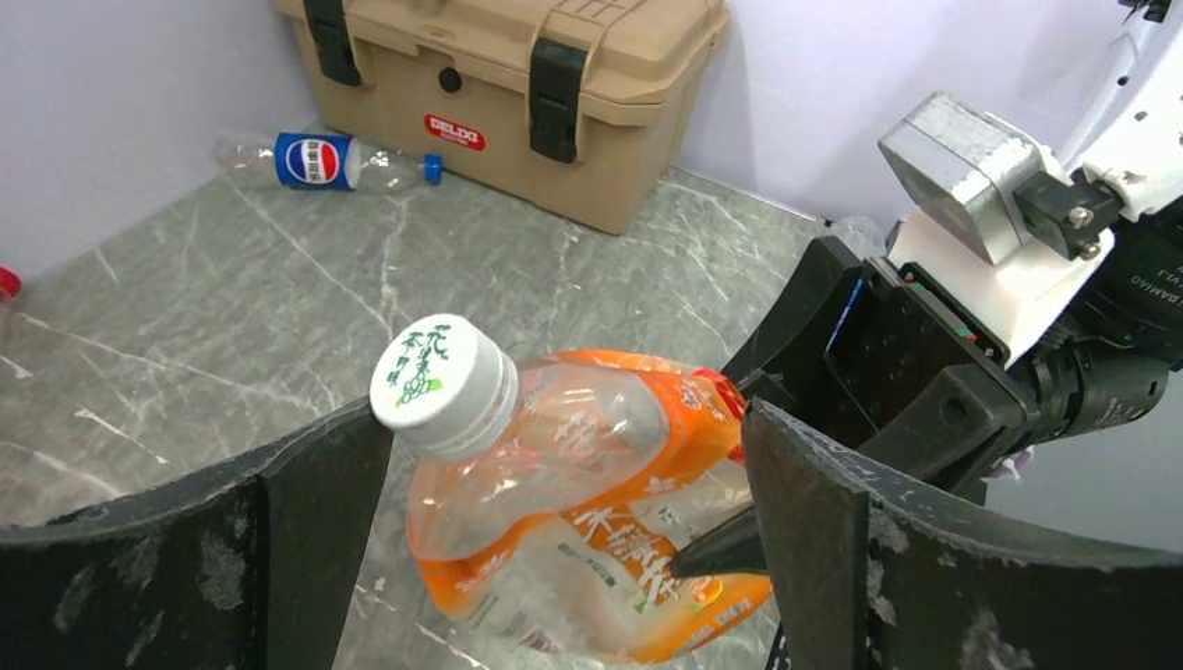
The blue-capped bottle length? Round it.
I'd say 25 cm.
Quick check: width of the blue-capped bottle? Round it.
I'd put it at 6 cm.
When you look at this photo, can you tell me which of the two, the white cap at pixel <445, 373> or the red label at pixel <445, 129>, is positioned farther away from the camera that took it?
I'd go with the red label.
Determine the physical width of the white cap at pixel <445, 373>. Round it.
Just about 3 cm.
